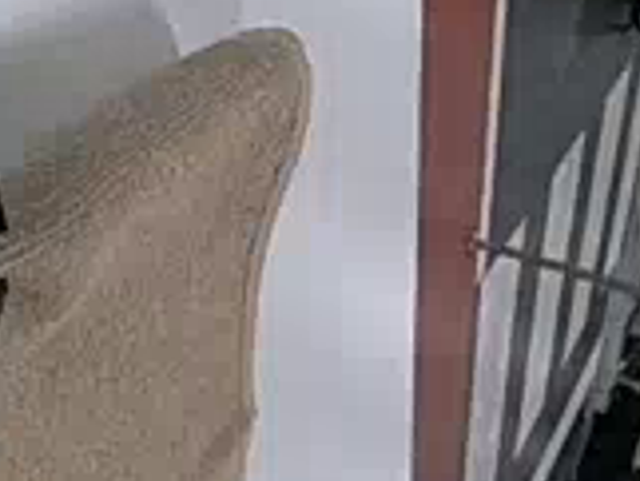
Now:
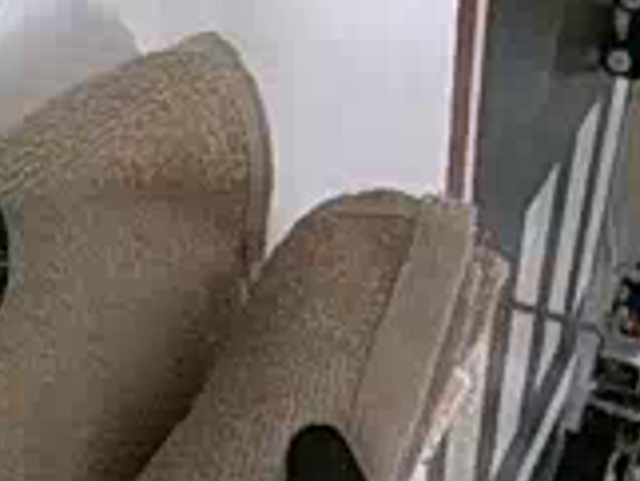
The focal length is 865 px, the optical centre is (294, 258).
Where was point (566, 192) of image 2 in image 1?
[594, 161]
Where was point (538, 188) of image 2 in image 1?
[564, 157]
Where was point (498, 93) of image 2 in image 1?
[524, 42]
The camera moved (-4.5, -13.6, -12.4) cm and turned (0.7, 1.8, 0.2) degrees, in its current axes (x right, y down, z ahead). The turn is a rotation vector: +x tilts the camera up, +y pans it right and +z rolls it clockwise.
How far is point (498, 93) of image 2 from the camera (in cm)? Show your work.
Match in image 1: (524, 42)
Lens distortion: small
Corrected for the turn = (524, 42) rotated by (-0.7, -1.8, -0.2) degrees = (494, 54)
Shift in y = 54 - 93 = -39 px
Pixels from centre = 54 - 258 = -204 px
Depth = (focal length * move down - pixels from centre * move ahead) / shift = (865 * (-13.6) - (-204) * (-12.4)) / (-39) = (-11764 - 2529.6) / (-39) = -14293.6 / (-39) = 366.5 cm
